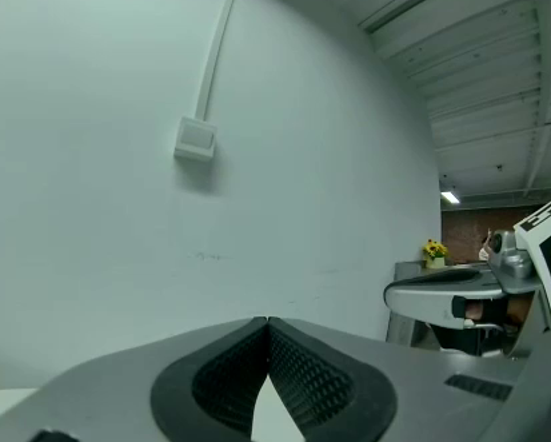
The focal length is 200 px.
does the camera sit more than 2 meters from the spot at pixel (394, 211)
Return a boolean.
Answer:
false
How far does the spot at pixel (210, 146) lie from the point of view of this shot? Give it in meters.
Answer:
0.426
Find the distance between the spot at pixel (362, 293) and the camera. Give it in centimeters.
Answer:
79.6
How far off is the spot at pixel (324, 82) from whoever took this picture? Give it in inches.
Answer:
28.6
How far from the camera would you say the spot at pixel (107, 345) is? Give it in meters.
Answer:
0.317
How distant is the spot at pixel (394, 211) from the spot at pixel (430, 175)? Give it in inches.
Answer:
32.7
